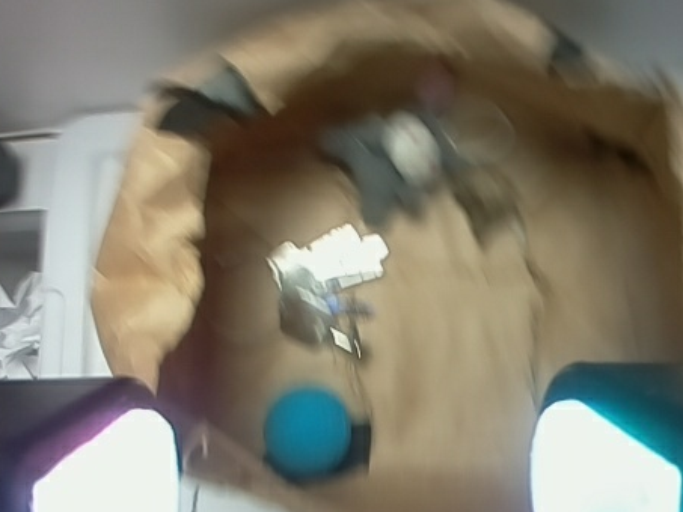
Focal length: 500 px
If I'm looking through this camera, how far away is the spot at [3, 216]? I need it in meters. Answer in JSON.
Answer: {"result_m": 0.296}
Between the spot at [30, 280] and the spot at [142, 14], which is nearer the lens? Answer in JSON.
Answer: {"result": "spot at [142, 14]"}
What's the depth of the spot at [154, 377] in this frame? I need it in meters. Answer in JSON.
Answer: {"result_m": 0.142}
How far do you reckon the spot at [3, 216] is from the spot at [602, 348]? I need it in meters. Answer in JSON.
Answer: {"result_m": 0.359}
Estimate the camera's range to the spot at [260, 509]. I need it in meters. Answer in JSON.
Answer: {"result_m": 0.252}
